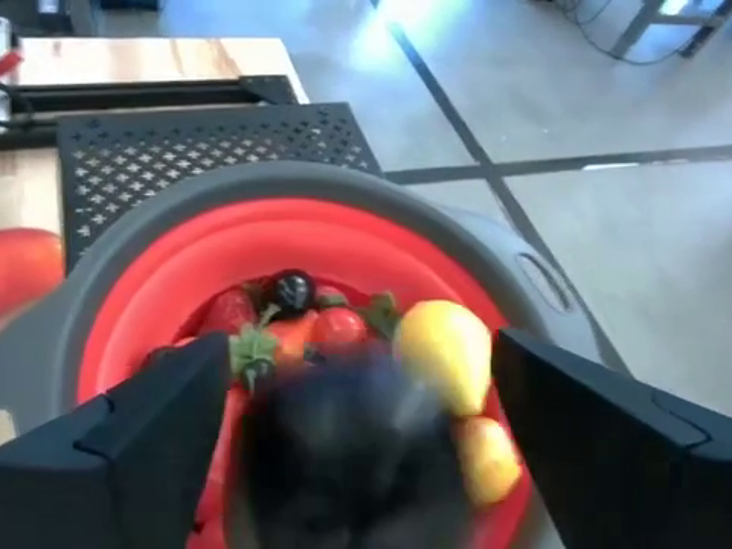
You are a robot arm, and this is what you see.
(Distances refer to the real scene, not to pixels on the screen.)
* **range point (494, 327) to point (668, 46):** 354 cm.
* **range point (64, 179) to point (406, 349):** 24 cm.
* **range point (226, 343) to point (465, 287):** 16 cm.
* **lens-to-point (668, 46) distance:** 303 cm.
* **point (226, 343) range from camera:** 10 cm.
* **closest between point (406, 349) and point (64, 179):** Point (406, 349).
